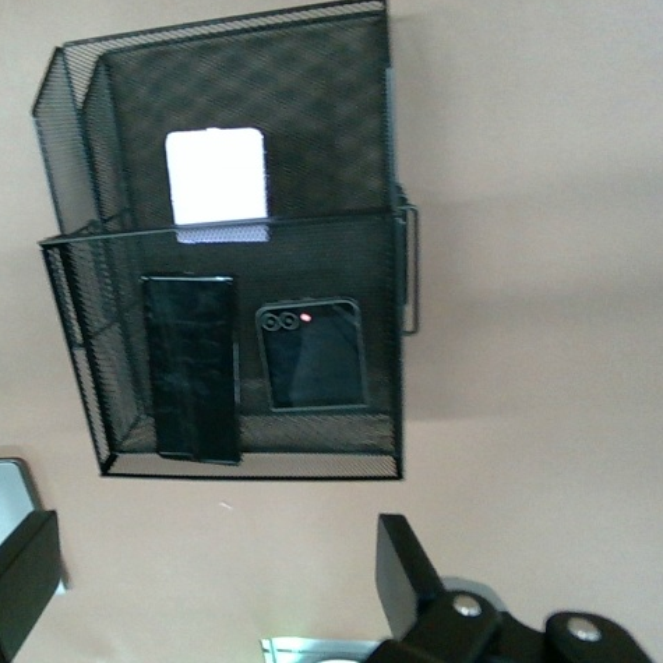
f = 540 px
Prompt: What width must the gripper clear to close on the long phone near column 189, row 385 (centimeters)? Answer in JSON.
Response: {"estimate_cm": 6.8}

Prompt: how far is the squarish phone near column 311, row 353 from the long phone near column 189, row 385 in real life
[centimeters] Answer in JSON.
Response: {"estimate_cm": 9.9}

